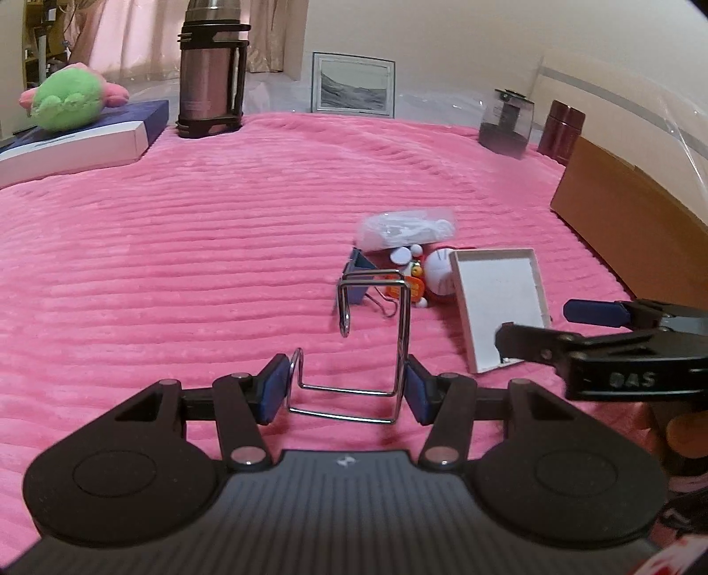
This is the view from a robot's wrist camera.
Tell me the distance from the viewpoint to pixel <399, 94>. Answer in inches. 47 in.
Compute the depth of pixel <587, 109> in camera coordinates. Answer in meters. 1.10 m.
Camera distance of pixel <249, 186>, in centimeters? 38 cm.
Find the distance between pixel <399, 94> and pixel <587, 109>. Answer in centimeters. 93 cm.
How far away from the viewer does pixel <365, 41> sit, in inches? 43 in.
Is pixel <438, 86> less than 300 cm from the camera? Yes.
